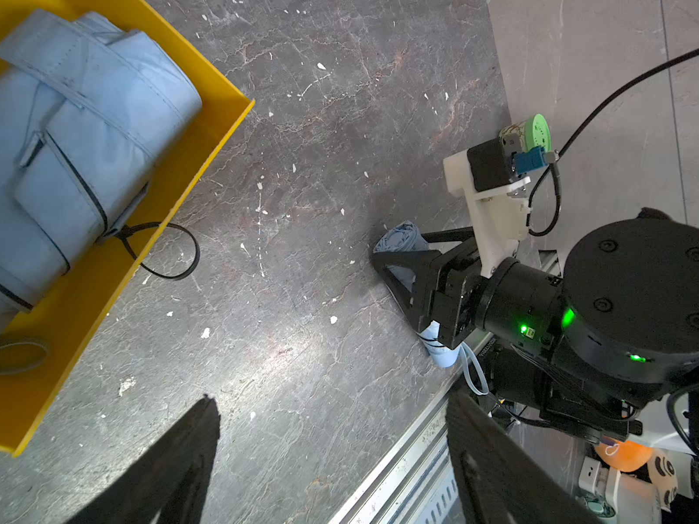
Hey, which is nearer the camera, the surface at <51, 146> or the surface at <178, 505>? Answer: surface at <178, 505>
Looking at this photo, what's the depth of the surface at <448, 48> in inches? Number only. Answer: 16.1
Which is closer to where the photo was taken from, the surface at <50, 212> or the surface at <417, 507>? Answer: surface at <50, 212>
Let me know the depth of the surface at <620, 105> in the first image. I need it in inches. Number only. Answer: 19.2
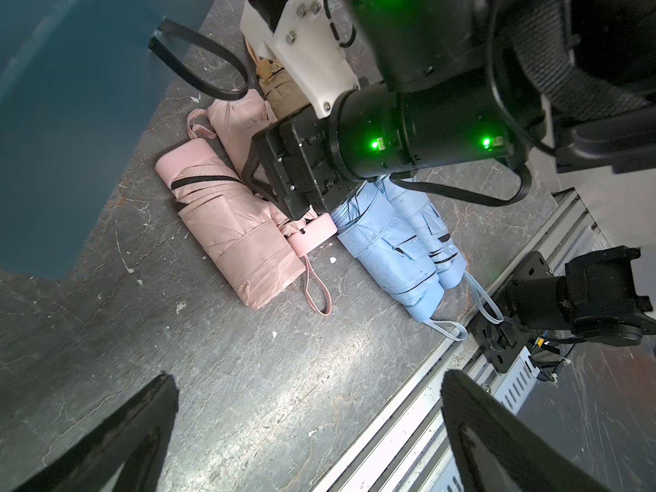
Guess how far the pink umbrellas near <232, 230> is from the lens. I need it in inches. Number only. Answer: 9.3
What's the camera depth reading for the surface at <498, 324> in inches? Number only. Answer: 14.9
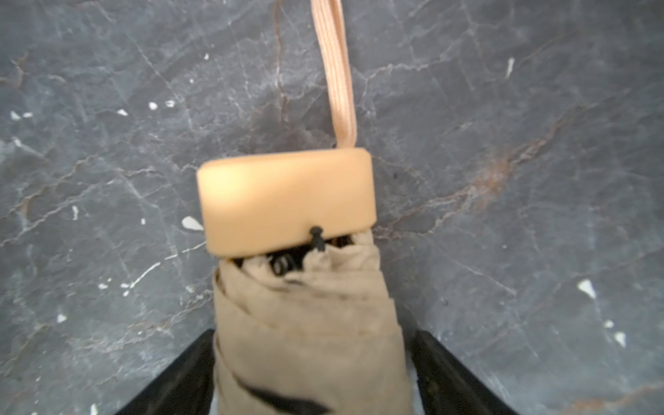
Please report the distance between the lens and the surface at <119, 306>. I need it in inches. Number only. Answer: 4.1
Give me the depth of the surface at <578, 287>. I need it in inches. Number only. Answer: 3.6
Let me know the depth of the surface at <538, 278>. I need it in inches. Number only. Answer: 3.7
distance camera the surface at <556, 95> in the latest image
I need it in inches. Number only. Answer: 3.4
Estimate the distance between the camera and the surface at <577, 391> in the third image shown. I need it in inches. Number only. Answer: 3.8
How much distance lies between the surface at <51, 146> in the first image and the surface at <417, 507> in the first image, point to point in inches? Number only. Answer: 17.1
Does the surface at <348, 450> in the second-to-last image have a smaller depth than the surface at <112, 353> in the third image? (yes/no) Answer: No
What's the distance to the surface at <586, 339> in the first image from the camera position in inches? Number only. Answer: 5.4
